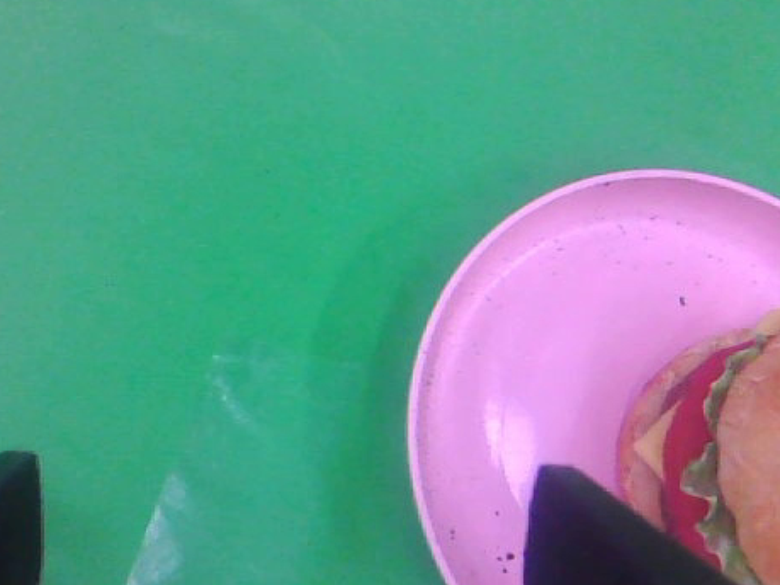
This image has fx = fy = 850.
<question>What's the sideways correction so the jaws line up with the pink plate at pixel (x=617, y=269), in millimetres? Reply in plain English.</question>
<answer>Taken left-right from the claw, the pink plate at pixel (x=617, y=269) is located 139 millimetres to the right.</answer>
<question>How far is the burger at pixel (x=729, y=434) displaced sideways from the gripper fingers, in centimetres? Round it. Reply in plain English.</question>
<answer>Relative to the jaws, the side-to-side position of the burger at pixel (x=729, y=434) is 14 centimetres to the right.</answer>
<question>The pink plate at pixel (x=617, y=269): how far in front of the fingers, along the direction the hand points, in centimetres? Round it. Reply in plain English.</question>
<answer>The gripper's remaining advance to be level with the pink plate at pixel (x=617, y=269) is 23 centimetres.</answer>
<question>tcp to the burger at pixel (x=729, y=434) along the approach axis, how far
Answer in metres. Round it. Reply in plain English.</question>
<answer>Along the tool axis, the burger at pixel (x=729, y=434) sits beyond the tool tip by 0.14 metres.</answer>
